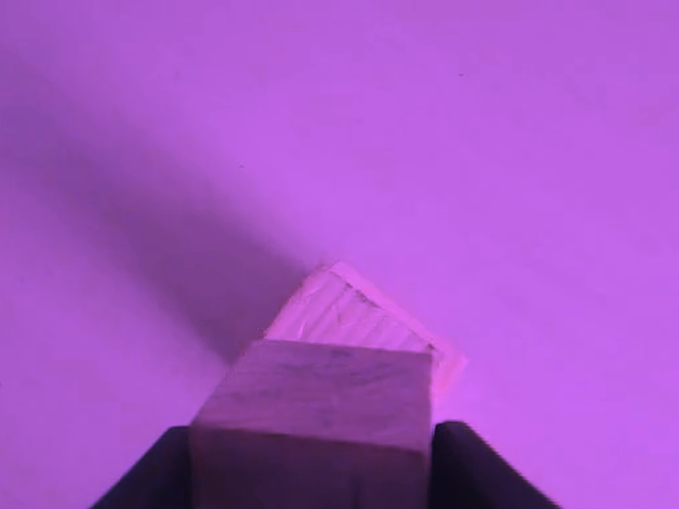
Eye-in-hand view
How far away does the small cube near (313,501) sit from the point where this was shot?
The distance from the camera to the small cube near (313,501) is 100 mm.
